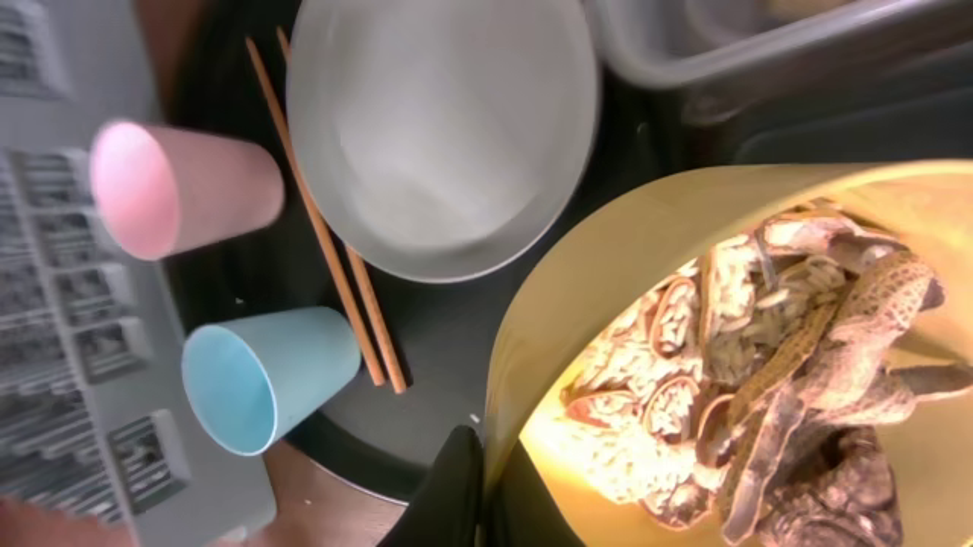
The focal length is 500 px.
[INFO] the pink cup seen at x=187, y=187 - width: 7.0 centimeters
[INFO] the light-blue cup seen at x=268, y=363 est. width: 6.7 centimeters
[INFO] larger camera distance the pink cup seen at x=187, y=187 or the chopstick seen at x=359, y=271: The chopstick
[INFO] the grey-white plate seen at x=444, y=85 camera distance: 26.6 centimeters
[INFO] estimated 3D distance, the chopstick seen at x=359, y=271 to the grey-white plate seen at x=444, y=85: 12.6 centimeters
